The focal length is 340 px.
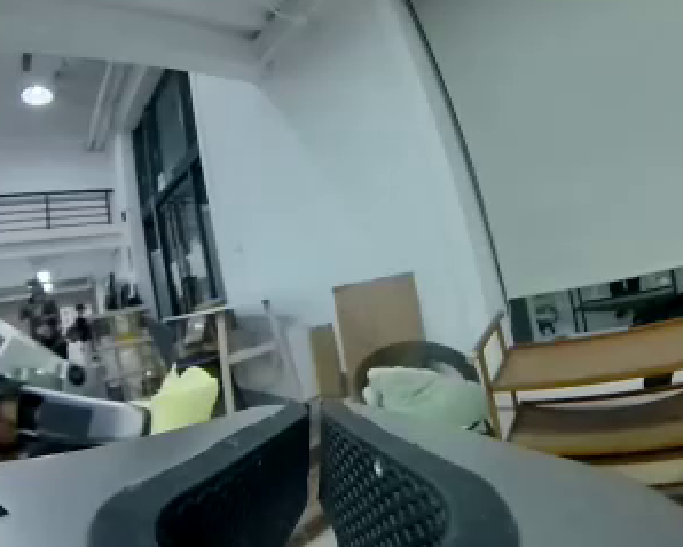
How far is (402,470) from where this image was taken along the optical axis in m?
0.08

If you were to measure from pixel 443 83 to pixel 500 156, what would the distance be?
1.658ft

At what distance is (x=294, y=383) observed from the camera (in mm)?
2204

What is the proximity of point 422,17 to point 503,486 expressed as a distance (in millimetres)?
2168

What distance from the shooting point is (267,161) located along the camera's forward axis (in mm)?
2421

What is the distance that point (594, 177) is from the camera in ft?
4.17

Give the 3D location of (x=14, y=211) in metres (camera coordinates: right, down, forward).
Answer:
(-4.442, -0.748, 3.535)

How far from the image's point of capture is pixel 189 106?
334.8cm

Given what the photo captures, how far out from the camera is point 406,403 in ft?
4.41

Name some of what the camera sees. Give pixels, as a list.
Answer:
- shelf [617, 390]

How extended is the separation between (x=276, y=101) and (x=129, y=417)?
247.1cm

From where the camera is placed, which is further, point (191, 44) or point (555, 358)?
point (191, 44)

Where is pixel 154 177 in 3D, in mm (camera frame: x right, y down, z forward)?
(-2456, -1243, 4067)

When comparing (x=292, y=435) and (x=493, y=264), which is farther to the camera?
(x=493, y=264)

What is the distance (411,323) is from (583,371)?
1.01 m

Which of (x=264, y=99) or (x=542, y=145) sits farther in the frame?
(x=264, y=99)

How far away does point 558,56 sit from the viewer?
1.24 meters

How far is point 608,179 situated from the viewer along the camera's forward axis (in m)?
1.24
